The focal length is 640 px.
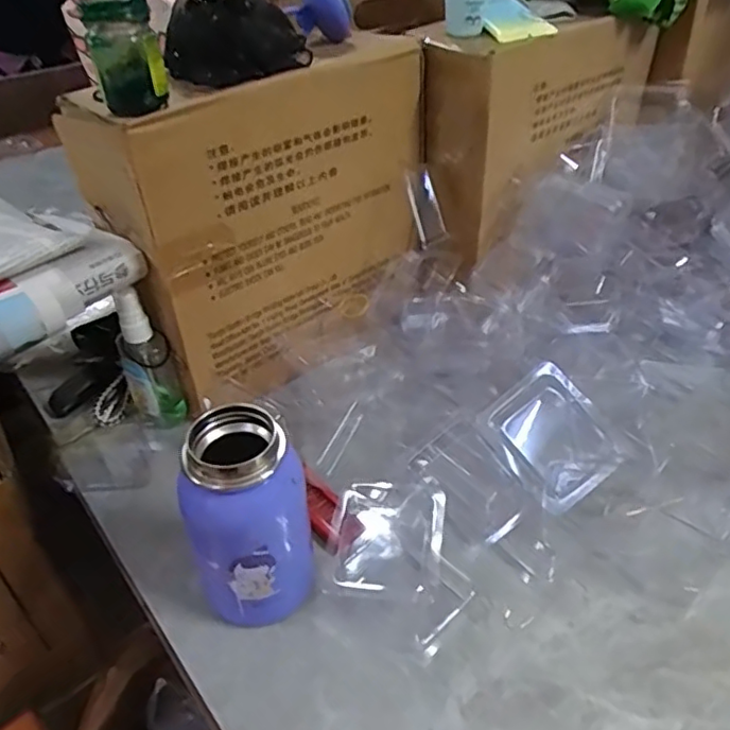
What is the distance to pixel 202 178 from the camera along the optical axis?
0.464 metres

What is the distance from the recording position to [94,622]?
680mm

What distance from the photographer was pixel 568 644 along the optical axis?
0.408 m

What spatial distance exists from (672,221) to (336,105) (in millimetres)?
342

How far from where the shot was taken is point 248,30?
18.83 inches

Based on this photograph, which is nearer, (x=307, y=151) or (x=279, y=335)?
(x=307, y=151)

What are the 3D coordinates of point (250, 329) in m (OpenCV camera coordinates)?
(-0.101, -0.032, 0.567)

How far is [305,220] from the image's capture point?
1.815 feet

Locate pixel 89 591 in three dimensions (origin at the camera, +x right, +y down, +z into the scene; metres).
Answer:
(-0.283, 0.233, 0.660)

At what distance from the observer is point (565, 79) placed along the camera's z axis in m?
0.604

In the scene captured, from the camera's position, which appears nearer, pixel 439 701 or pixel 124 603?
pixel 439 701

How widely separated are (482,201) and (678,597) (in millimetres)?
368

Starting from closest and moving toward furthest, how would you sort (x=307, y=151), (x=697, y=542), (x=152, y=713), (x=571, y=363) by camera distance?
(x=697, y=542) → (x=307, y=151) → (x=571, y=363) → (x=152, y=713)

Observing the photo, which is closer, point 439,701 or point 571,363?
point 439,701

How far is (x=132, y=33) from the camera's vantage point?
40.9 centimetres

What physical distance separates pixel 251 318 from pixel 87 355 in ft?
0.687

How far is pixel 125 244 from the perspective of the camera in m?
0.491

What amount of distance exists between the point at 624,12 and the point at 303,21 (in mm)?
314

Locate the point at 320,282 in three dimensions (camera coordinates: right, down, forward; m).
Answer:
(-0.041, -0.077, 0.600)

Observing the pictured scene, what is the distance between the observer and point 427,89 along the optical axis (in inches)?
22.83

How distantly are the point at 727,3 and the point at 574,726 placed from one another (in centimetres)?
69.8

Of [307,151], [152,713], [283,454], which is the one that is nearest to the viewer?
[283,454]

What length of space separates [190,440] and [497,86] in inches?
15.47
